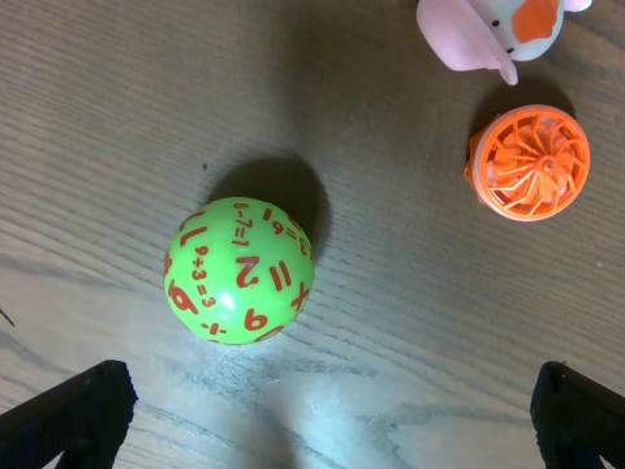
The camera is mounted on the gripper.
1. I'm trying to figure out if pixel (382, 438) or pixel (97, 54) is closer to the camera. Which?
pixel (97, 54)
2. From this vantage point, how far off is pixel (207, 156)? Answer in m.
0.217
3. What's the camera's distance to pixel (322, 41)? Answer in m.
0.201
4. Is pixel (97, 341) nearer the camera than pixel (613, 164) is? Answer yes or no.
No
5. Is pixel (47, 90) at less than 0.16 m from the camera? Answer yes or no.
No
